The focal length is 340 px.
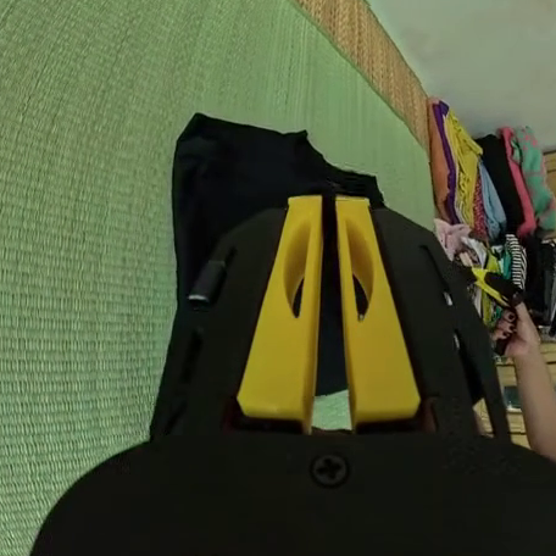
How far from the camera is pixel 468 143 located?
107.1cm

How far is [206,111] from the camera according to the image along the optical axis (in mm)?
340

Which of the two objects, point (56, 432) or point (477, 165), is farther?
point (477, 165)

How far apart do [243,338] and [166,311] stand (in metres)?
0.25

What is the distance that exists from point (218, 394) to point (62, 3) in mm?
338

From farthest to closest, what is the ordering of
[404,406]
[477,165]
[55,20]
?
[477,165] → [55,20] → [404,406]

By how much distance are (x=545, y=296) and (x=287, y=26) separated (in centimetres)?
132.2

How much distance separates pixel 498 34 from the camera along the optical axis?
704mm

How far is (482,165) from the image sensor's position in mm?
1189

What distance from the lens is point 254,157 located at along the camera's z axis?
37.9 cm

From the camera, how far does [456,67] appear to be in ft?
2.92

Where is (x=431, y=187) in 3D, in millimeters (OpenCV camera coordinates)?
(473, -272, 966)

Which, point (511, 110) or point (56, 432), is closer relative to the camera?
point (56, 432)

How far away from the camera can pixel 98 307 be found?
0.856ft

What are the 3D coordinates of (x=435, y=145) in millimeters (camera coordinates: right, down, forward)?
(511, -419, 976)

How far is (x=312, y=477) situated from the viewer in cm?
5.3

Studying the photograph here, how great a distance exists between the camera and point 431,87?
101.4 centimetres

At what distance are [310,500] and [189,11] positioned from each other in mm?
437

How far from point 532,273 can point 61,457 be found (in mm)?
1447

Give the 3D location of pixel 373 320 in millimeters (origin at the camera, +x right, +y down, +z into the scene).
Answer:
(22, 10, 80)

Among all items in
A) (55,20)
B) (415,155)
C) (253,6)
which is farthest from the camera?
(415,155)

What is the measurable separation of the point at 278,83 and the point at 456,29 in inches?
28.86

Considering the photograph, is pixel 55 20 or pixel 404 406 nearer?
pixel 404 406
